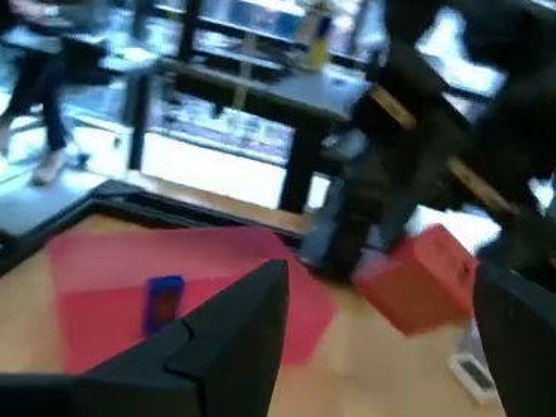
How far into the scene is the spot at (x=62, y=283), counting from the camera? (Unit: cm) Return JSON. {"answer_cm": 53.8}
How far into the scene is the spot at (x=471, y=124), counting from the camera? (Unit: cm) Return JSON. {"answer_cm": 28.5}
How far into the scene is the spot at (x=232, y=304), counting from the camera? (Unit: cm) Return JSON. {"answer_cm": 8.3}
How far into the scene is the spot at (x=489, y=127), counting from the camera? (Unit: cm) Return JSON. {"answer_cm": 27.7}
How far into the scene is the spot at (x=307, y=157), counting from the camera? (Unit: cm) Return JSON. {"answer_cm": 105.1}
